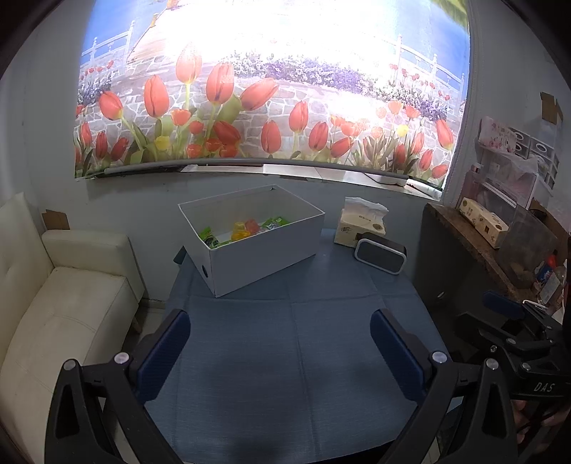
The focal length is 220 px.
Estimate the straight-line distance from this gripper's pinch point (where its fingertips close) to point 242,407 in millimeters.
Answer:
236

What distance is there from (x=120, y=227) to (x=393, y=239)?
45.33 inches

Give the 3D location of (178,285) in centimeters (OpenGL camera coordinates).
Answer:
(-21.9, -8.3, -42.7)

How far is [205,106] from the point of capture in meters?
0.50

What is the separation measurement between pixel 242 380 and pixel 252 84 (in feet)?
2.23

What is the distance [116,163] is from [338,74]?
29.27 inches

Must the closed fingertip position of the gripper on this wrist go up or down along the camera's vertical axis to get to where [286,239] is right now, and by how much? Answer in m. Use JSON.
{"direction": "up", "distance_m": 0.048}

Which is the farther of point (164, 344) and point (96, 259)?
point (96, 259)

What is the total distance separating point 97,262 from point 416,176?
54.53 inches

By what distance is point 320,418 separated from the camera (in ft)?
0.80

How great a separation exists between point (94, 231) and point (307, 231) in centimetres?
92.1

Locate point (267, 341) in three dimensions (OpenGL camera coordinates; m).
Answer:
(-0.024, -0.163, -0.350)

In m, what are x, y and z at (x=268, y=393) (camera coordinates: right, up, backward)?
(-0.019, -0.218, -0.273)

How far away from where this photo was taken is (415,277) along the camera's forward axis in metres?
1.00

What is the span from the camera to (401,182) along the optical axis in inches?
30.76

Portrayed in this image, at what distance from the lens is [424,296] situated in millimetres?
1112

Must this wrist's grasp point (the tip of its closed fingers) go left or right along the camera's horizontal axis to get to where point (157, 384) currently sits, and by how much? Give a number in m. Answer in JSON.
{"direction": "left", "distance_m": 0.051}

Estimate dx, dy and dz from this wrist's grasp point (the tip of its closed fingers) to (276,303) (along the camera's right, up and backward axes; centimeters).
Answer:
(-0.9, -7.8, -29.3)

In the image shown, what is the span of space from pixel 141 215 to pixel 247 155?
47.3 cm

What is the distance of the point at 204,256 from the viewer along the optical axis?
383mm

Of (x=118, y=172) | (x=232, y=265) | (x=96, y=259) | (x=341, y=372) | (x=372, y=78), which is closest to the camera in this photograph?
(x=341, y=372)

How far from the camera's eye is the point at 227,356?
318 mm

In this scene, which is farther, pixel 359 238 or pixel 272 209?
pixel 272 209

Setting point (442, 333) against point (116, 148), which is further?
point (442, 333)

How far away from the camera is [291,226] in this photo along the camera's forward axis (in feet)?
1.46

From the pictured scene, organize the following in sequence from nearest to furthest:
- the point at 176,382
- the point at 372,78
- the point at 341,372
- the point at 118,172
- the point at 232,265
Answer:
the point at 176,382 < the point at 341,372 < the point at 232,265 < the point at 372,78 < the point at 118,172

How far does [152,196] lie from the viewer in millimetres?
678
